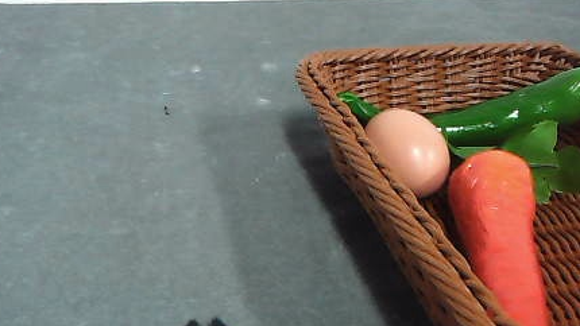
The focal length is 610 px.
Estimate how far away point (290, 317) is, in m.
0.293
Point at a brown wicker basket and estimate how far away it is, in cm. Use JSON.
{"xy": [410, 231], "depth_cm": 24.7}
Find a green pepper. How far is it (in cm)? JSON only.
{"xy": [519, 105], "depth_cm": 37.5}
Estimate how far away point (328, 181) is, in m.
0.394
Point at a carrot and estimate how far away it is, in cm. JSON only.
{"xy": [501, 244], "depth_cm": 27.2}
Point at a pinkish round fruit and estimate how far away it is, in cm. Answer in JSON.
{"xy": [410, 148], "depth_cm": 33.1}
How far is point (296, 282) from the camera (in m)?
0.313
